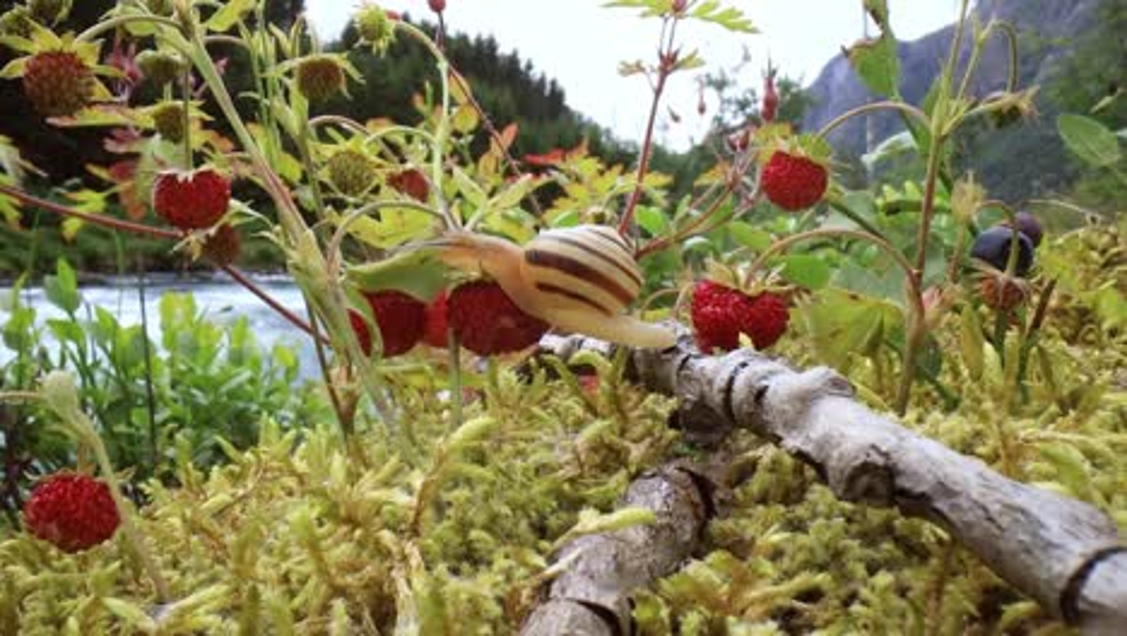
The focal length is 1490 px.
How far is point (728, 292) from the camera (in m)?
0.245
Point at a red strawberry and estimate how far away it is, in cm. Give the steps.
Location: (735, 316)
Edge pixels: (692, 314), (786, 321)
Span in the image = √((786 - 692)² + (321 - 314)²) = 94 px
Actual span ≈ 1.5 cm
Depth = focal length × actual span / span in the image = 1490 × 1.5 / 94 = 23.8 cm
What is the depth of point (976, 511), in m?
0.165
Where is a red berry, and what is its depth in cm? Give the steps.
Location: (490, 319)
Edge pixels: (449, 299), (538, 340)
Span in the image = √((538 - 449)² + (340 - 299)²) = 98 px
Actual span ≈ 1.4 cm
Depth = focal length × actual span / span in the image = 1490 × 1.4 / 98 = 21.3 cm
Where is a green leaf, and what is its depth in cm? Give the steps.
Location: (848, 324)
Edge pixels: (807, 326), (901, 321)
Span in the image = √((901 - 807)² + (326 - 321)²) = 94 px
Actual span ≈ 1.5 cm
Depth = focal length × actual span / span in the image = 1490 × 1.5 / 94 = 23.8 cm
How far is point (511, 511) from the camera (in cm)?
21.4
